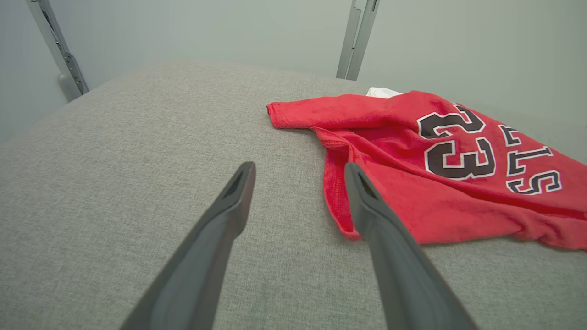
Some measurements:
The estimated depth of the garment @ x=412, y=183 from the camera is 22 cm.
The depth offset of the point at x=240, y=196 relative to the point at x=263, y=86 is -29 cm.
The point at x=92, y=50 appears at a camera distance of 79 cm.
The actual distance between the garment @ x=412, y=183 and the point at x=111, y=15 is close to 101 cm.
